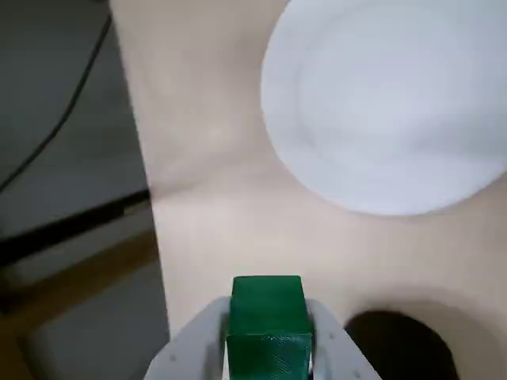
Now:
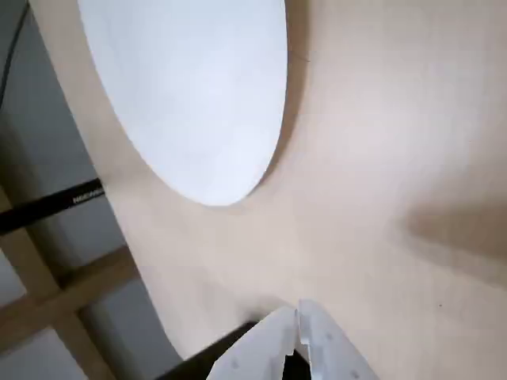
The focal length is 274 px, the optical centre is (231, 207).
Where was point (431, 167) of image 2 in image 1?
out of view
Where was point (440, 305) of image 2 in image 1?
out of view
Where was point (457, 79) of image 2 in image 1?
out of view
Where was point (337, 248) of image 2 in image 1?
[478, 252]
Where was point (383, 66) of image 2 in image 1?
out of view
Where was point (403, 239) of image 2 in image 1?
out of view
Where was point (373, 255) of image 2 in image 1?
[504, 254]
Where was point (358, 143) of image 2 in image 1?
out of view
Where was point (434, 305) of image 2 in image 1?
out of view
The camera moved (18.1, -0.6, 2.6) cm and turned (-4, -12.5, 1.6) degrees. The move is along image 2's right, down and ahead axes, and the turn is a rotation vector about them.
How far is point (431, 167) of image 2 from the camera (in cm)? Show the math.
Same point in image 1: out of view, so can't triangulate
Depth ≈ 10.2 cm
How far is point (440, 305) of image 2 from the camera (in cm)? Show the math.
Same point in image 1: out of view, so can't triangulate
Depth ≈ 12.1 cm
